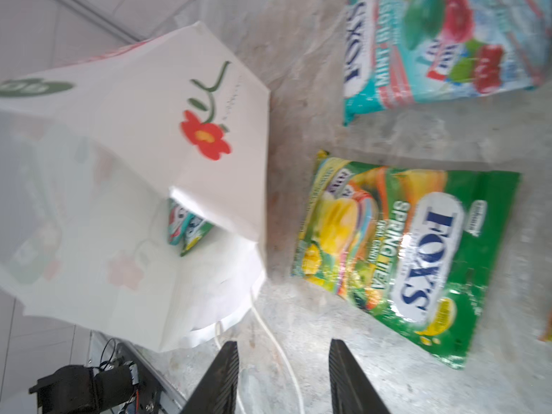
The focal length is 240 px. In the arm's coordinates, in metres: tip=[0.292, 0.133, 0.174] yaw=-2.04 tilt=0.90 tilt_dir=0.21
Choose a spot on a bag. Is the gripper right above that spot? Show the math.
Bag: pixel (438, 43)
Where the gripper would land: (381, 307)
Error right in the image ~ 0.063 m
Error up in the image ~ 0.194 m
Image right, in the arm's axes = (cos(yaw), sin(yaw)) = (cos(-2.04), sin(-2.04)) = (-0.452, -0.892)
Image up, in the arm's axes = (-sin(yaw), cos(yaw)) = (0.892, -0.452)
Move = error right * image right + error up * image up = 0.063 * (-0.452, -0.892) + 0.194 * (0.892, -0.452) = (0.145, -0.144) m
Target = tip + move = (0.292, 0.133) + (0.145, -0.144) = (0.437, -0.011) m
Length of the move = sqrt(0.145**2 + (-0.144)**2) = 0.204 m
Lined up (within 0.02 m)? 0.204 >= 0.02, so no
